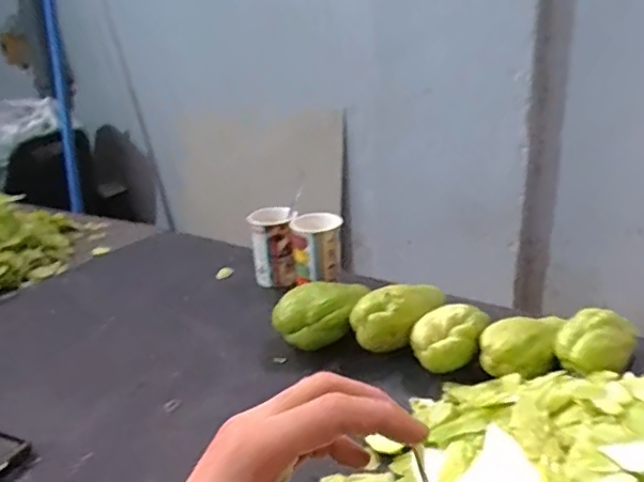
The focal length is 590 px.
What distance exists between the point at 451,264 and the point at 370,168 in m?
0.335

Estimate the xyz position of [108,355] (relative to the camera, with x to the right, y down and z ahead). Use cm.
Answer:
(-29.1, 15.6, 80.4)

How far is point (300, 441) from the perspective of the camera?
0.804ft

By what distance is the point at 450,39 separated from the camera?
1332mm

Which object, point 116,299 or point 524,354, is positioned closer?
point 524,354

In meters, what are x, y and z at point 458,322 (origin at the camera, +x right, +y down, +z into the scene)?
(0.154, 0.092, 0.671)

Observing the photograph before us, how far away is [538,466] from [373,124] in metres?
1.152

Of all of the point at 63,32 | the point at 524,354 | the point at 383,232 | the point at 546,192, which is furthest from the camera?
the point at 63,32

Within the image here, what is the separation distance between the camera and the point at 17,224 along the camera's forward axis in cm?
111.6

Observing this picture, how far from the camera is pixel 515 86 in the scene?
1274 millimetres

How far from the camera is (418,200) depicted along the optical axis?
1.529m

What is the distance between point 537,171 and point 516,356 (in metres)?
0.892

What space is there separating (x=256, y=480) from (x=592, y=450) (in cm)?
33.8

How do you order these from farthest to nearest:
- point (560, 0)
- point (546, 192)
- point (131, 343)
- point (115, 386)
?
1. point (546, 192)
2. point (560, 0)
3. point (131, 343)
4. point (115, 386)

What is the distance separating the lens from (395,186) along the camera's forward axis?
1556mm

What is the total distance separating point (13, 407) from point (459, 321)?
1.894ft

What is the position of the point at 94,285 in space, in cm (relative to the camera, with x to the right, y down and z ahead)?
(-36.6, 7.2, 95.0)

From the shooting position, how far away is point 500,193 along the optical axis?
136.5 cm

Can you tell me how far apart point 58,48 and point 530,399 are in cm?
214.5

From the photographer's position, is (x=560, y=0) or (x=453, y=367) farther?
(x=560, y=0)

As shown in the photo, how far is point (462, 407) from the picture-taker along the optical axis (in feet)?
1.914

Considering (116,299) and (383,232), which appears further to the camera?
(383,232)

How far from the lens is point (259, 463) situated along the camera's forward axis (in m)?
0.239
